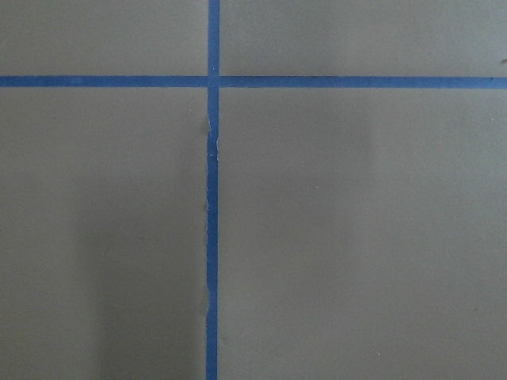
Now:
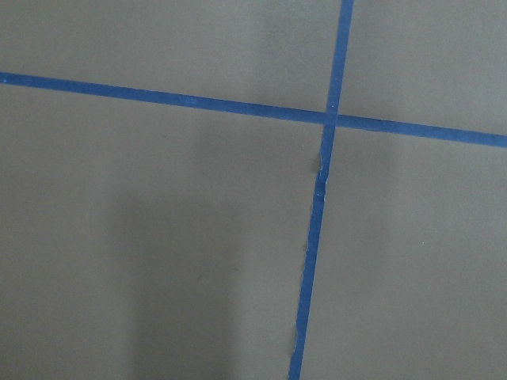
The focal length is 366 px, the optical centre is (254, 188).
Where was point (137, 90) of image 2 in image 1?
[22, 76]
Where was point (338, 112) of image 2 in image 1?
[220, 74]
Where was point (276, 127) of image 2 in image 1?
[162, 95]
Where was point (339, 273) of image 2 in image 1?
[241, 228]
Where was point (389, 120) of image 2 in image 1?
[269, 76]
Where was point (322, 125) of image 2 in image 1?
[206, 88]
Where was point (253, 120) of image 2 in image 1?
[139, 91]
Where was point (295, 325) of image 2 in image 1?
[205, 284]
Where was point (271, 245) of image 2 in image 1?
[172, 209]
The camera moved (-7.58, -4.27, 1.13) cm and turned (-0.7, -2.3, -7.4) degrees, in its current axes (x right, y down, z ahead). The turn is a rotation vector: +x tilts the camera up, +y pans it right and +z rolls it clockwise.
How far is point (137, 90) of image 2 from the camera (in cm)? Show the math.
In image 1: (22, 76)
Lens distortion: small
Without the rotation = (22, 76) rotated by (0.7, 2.3, 7.4) degrees = (57, 46)
Disparity in x = 57 - 137 = -80 px
Pixels from centre = 57 - 254 = -197 px
Depth = (focal length * move right - pixels from centre * move ahead) / disparity = (366 * (-7.58) - (-197) * 1.13) / (-80) = (-2774.28 - (-222.61)) / (-80) = -2551.67 / (-80) = 31.9 cm
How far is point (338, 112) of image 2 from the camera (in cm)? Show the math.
In image 1: (220, 74)
Lens distortion: small
Without the rotation = (220, 74) rotated by (0.7, 2.3, 7.4) degrees = (250, 67)
Disparity in x = 250 - 338 = -88 px
Pixels from centre = 250 - 254 = -4 px
Depth = (focal length * move right - pixels from centre * move ahead) / disparity = (366 * (-7.58) - (-4) * 1.13) / (-88) = (-2774.28 - (-4.52)) / (-88) = -2769.76 / (-88) = 31.5 cm
